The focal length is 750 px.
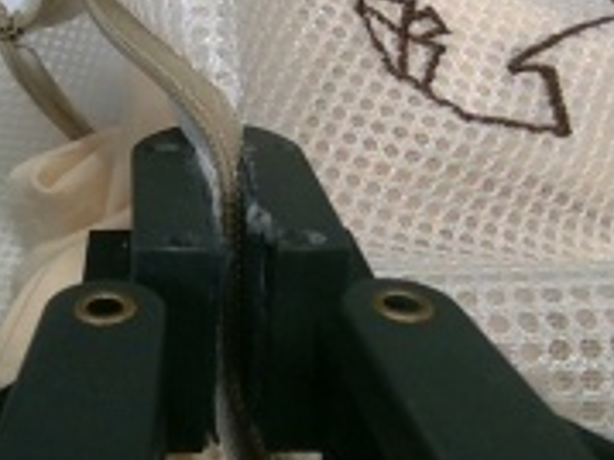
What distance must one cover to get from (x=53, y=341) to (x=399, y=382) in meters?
0.031

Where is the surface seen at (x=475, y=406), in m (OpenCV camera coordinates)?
(0.013, 0.014, 0.066)

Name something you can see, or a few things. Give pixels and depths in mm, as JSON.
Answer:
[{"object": "brown stitched emblem", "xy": [471, 15], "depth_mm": 209}]

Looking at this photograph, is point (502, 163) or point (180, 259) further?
point (502, 163)

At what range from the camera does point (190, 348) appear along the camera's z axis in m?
0.081

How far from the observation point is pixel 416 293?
8.0 cm

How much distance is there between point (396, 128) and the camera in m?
0.183

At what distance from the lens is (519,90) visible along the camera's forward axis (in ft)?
0.681

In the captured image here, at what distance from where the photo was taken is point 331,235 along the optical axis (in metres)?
0.084

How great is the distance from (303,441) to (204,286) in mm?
21

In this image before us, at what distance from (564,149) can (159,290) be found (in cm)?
15.9

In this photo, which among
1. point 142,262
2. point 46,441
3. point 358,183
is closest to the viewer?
point 46,441

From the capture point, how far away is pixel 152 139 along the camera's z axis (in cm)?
10.9

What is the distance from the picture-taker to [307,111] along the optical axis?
174 millimetres

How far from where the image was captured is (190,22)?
111 millimetres

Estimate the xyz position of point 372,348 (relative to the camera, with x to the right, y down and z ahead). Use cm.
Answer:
(0.6, 1.1, 7.1)

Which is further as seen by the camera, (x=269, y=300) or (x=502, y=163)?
(x=502, y=163)
